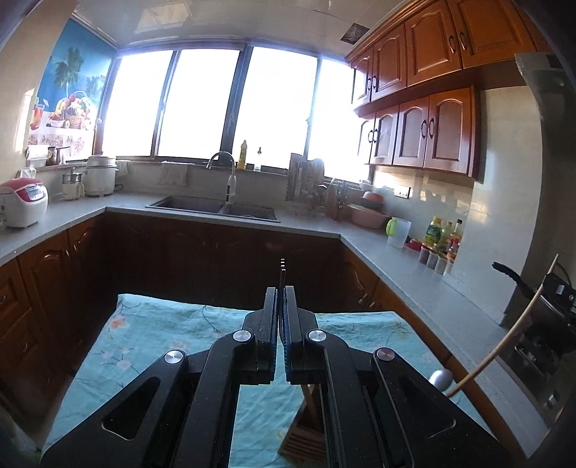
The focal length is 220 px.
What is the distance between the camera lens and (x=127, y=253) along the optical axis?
3.728 ft

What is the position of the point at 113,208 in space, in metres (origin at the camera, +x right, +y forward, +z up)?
(-0.968, 1.049, 0.162)

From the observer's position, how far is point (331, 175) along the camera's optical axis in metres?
1.862

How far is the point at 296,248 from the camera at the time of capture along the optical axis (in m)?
1.240

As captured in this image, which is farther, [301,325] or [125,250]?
[125,250]

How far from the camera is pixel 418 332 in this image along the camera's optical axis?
0.531 metres

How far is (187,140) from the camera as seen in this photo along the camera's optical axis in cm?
167.3

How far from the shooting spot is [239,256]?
1.224 meters

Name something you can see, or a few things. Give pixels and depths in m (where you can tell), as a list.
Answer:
- chopstick [496, 351]
- spoon bowl [441, 378]: 0.329 m
- sink [216, 207]
- fork [283, 273]
- blue floral cloth [161, 331]: 0.400 m
- holder [305, 431]

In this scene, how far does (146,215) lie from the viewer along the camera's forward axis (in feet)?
3.572

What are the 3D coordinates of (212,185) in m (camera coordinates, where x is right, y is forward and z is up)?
(-0.490, 1.598, 0.385)

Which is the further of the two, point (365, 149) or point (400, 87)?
point (365, 149)

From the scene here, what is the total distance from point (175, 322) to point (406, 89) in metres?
1.397

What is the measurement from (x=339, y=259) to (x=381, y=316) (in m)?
0.624

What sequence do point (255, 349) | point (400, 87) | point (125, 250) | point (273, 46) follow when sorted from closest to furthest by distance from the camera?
1. point (255, 349)
2. point (400, 87)
3. point (125, 250)
4. point (273, 46)

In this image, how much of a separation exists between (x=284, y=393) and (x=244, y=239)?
0.936m

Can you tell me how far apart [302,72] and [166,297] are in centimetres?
208.9

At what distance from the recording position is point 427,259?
922mm
